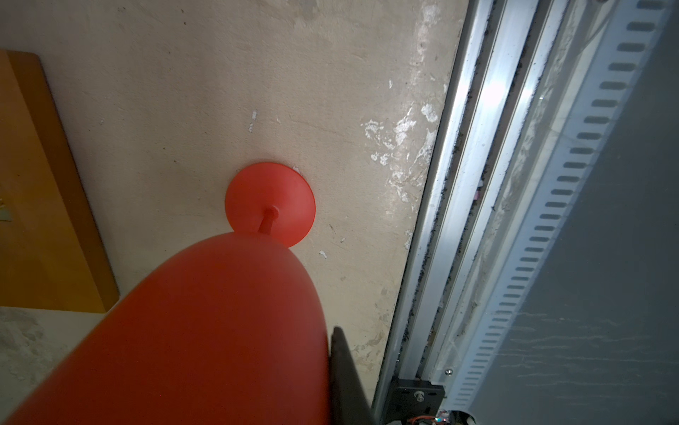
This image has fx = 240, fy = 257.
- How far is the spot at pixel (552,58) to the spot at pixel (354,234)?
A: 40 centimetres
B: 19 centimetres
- B: 19 centimetres
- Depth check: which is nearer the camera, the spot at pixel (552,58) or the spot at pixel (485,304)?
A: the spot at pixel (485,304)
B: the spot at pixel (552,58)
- B: the spot at pixel (552,58)
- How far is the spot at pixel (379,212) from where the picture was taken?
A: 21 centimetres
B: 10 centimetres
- A: 21 centimetres
